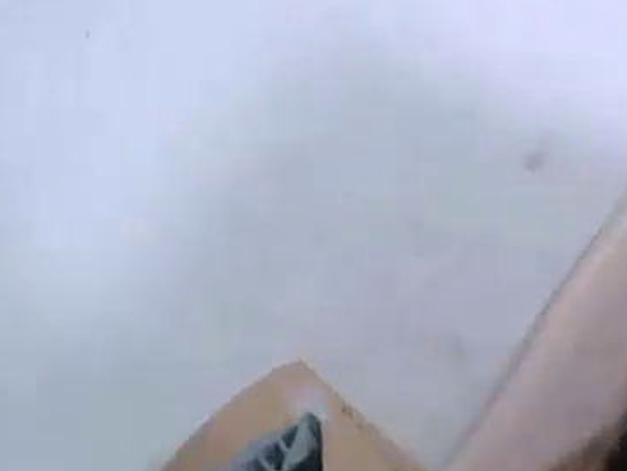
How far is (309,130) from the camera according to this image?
23.2 cm

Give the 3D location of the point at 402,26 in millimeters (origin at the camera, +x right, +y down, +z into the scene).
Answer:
(26, -59, 227)

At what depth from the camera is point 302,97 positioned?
233mm

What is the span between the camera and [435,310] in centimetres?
22.2

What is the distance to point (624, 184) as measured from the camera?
213mm

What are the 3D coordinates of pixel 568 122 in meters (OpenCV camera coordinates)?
(0.071, -0.032, 0.217)

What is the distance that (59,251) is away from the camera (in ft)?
0.81

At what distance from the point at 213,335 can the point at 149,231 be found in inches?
1.45

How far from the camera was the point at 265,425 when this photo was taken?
185 mm

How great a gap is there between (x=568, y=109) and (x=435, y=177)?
41 mm

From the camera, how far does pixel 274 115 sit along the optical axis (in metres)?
0.23

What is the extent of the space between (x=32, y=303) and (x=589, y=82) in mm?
178

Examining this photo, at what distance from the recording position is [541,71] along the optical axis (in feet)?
0.72

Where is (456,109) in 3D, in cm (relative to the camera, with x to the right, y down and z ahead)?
(4.1, -3.6, 22.3)

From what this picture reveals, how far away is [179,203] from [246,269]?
0.03 metres

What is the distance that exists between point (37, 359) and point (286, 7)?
0.429 ft

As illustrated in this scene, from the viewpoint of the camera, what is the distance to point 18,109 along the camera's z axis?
0.25m

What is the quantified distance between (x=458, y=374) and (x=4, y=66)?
166mm
